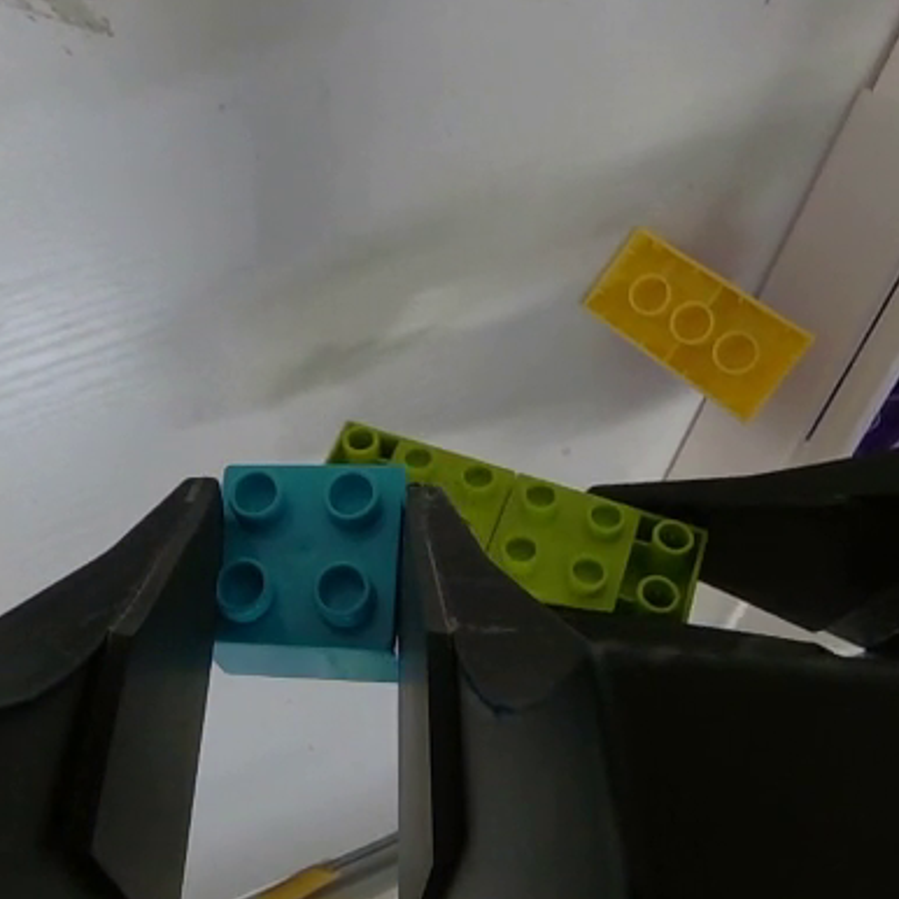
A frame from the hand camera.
1. If only the right half of the picture were blacked out, would the blue brick at pixel (313,569) be mostly blacked out too?
no
2. If you cropped inward from the left edge of this photo, which would be cut off first, the blue brick at pixel (313,569) or the loose yellow brick at pixel (697,320)?
the blue brick
